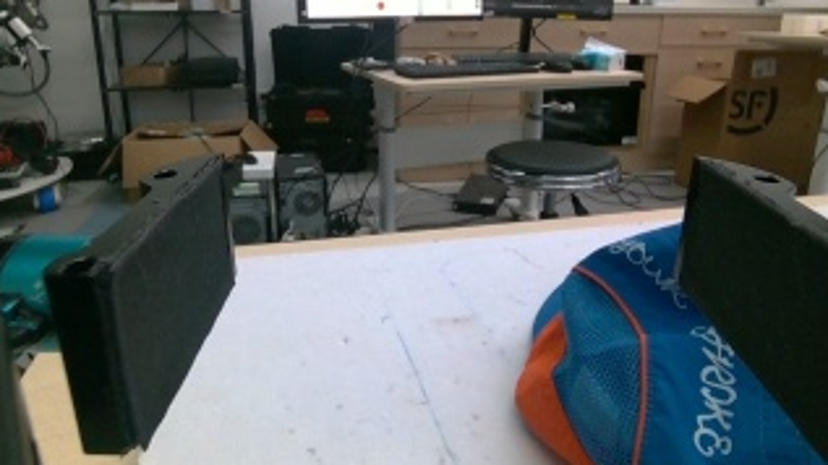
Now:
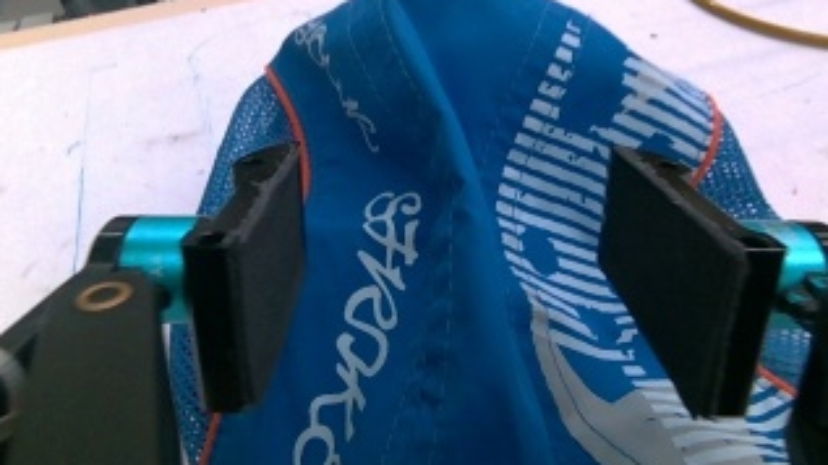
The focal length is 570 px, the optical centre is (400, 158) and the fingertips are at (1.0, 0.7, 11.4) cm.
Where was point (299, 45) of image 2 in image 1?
[615, 254]
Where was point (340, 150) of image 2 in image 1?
[654, 309]
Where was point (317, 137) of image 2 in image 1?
[634, 303]
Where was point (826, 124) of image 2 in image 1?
out of view
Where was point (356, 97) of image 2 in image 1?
[673, 284]
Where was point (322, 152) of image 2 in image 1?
[641, 311]
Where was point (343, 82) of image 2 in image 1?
[662, 271]
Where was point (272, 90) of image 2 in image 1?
[587, 278]
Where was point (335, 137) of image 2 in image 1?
[648, 303]
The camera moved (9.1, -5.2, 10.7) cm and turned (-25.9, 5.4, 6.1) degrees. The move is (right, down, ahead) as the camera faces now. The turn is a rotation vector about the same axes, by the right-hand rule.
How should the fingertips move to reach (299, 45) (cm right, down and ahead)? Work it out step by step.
Same point in image 1: (615, 254)
Lens distortion: small
With the camera's turn undone = (615, 254) rotated by (25.9, -5.4, -6.1) degrees = (556, -29)
Disparity in x = 556 - 299 = 257 px
Pixels from centre = 556 - 400 = 156 px
Depth = (focal length * move right - pixels from centre * move ahead) / disparity = (570 * 9.1 - 156 * 10.7) / 257 = (5187 - 1669.2) / 257 = 3517.8 / 257 = 13.7 cm
Right of the camera = (x - centre x) * depth / focal length = (299 - 400) * 13.7 / 570 = -2.4 cm
Down from the camera = (y - centre y) * depth / focal length = (45 - 158) * 13.7 / 570 = -2.7 cm
From the fingertips = (right, down, depth) - fingertips = (-2.4, -2.7, 13.7) - (1.0, 0.7, 11.4) = (-3.4, -3.4, 2.3) cm
Between the fingers? no
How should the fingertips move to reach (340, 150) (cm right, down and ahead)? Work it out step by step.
Same point in image 1: (654, 309)
Lens distortion: small
With the camera's turn undone = (654, 309) rotated by (25.9, -5.4, -6.1) degrees = (591, 22)
Disparity in x = 591 - 340 = 251 px
Pixels from centre = 591 - 400 = 191 px
Depth = (focal length * move right - pixels from centre * move ahead) / disparity = (570 * 9.1 - 191 * 10.7) / 251 = (5187 - 2043.7) / 251 = 3143.3 / 251 = 12.5 cm
Right of the camera = (x - centre x) * depth / focal length = (340 - 400) * 12.5 / 570 = -1.3 cm
Down from the camera = (y - centre y) * depth / focal length = (150 - 158) * 12.5 / 570 = -0.2 cm
From the fingertips = (right, down, depth) - fingertips = (-1.3, -0.2, 12.5) - (1.0, 0.7, 11.4) = (-2.3, -0.9, 1.1) cm
Between the fingers? maybe
